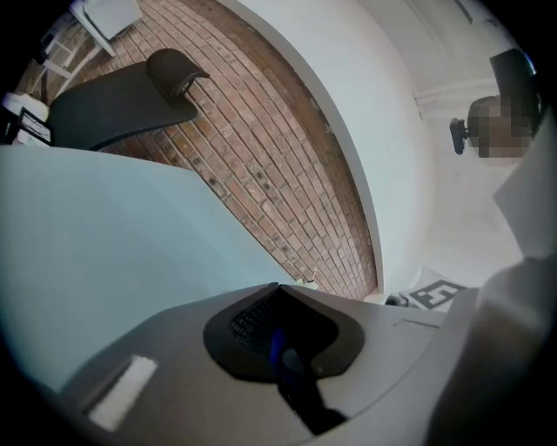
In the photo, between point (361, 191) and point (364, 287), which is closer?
point (361, 191)

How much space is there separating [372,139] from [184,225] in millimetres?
898

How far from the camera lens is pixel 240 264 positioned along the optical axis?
286 mm

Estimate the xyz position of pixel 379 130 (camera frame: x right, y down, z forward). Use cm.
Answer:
(59.4, -53.5, 55.9)

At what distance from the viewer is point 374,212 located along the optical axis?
28.89 inches

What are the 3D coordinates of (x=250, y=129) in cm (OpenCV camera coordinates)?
(-12.2, -40.6, 50.3)

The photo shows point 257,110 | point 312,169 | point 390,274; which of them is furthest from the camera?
point 390,274

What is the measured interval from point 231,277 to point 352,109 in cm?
83.5

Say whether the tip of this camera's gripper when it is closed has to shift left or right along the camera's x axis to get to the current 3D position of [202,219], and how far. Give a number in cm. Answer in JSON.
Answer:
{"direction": "left", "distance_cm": 17.0}

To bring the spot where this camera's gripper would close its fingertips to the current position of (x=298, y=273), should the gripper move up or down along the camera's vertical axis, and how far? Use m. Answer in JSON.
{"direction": "down", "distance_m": 0.287}

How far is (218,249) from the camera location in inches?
9.29

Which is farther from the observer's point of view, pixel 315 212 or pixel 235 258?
pixel 315 212

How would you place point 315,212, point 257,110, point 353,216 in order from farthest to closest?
1. point 353,216
2. point 315,212
3. point 257,110

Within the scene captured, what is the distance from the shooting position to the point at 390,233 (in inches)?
33.40

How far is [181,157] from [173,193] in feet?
1.244

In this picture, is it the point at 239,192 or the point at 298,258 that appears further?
the point at 298,258

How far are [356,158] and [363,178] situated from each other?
0.386ft

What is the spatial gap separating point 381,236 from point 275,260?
2.608 feet

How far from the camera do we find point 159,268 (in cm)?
9.3

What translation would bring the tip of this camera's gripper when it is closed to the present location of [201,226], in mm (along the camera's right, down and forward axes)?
(-159, -45, 128)

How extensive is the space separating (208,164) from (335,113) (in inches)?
24.76

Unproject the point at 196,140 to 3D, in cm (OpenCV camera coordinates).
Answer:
(-33.9, -33.7, 44.3)

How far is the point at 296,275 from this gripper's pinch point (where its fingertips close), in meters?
0.788

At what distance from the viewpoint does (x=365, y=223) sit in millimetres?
933

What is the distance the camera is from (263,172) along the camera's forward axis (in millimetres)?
579

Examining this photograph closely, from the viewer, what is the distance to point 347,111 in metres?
0.480

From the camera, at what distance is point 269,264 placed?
0.541 metres
